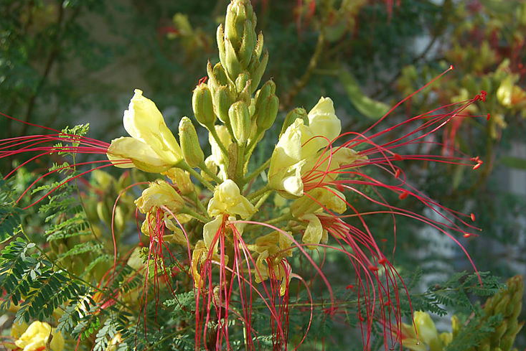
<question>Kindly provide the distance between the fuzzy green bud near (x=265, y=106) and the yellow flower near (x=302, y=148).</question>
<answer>About 2.1 centimeters.</answer>
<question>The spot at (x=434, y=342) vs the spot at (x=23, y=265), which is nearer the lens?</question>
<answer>The spot at (x=23, y=265) is nearer.</answer>
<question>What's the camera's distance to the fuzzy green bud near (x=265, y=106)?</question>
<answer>About 22.4 centimeters from the camera.</answer>
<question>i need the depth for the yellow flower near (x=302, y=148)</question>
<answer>The camera is 22.7 centimeters from the yellow flower near (x=302, y=148).</answer>
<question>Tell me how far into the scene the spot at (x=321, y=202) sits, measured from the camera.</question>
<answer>Somewhere near 22.4 centimeters.</answer>
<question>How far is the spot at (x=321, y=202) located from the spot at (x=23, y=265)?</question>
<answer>Approximately 10.7 centimeters.</answer>
